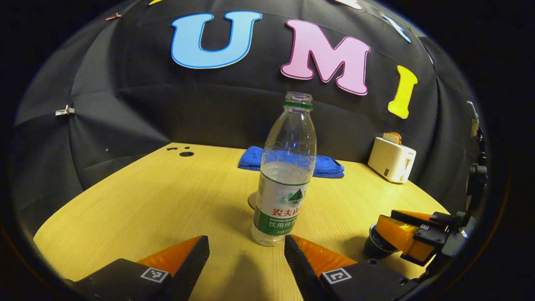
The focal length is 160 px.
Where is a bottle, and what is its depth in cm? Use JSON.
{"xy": [289, 155], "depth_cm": 14.9}
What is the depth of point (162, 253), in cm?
10.1
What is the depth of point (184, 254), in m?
0.104
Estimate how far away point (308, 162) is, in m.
0.151
